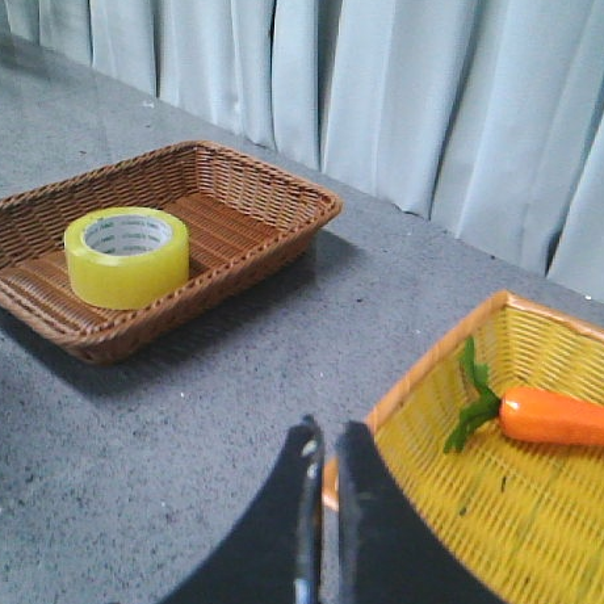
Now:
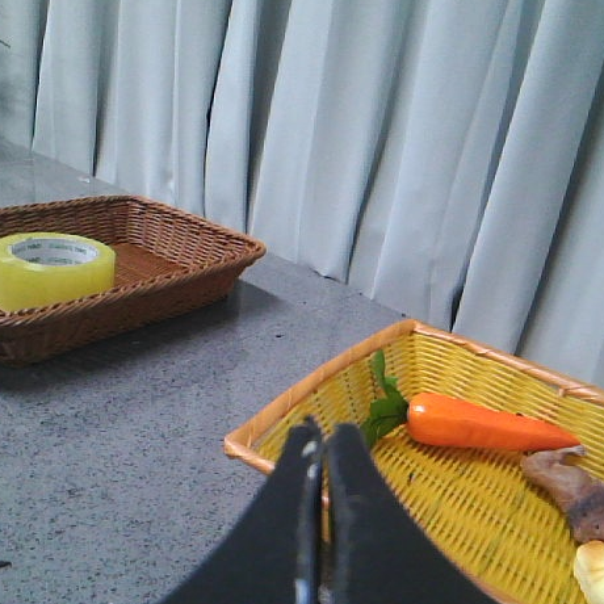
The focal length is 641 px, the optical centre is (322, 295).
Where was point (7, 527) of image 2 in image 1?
[112, 562]
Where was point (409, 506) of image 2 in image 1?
[504, 518]
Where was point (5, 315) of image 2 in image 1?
[87, 333]
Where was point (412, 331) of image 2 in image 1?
[505, 305]
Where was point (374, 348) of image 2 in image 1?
[464, 337]
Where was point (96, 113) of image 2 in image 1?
[153, 28]
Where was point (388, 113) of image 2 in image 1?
[474, 27]
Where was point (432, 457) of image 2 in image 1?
[526, 454]
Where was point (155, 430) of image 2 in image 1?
[242, 434]
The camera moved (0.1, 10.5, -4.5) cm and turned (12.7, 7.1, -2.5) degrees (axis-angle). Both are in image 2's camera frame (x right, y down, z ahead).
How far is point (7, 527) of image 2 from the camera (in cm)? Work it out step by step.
In image 1: (112, 562)
Lens distortion: small
Without the rotation = (112, 562) rotated by (-12.7, -7.1, 2.5) degrees = (-34, 758)
Parallax in y = 758 − 527 = 231 px
Pixels from centre = 758 − 295 = 463 px
Depth = (focal length × move down − pixels from centre × move ahead) / parallax = (641 × 10.5 − 463 × (-4.5)) / 231 = (6730.5 − (-2083.5)) / 231 = 8814 / 231 = 38.2 cm
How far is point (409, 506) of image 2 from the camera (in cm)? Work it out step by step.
In image 1: (504, 518)
Lens distortion: small
Without the rotation = (504, 518) rotated by (-12.7, -7.1, 2.5) degrees = (422, 692)
Parallax in y = 692 − 506 = 186 px
Pixels from centre = 692 − 295 = 397 px
Depth = (focal length × move down − pixels from centre × move ahead) / parallax = (641 × 10.5 − 397 × (-4.5)) / 186 = (6730.5 − (-1786.5)) / 186 = 8517 / 186 = 45.8 cm
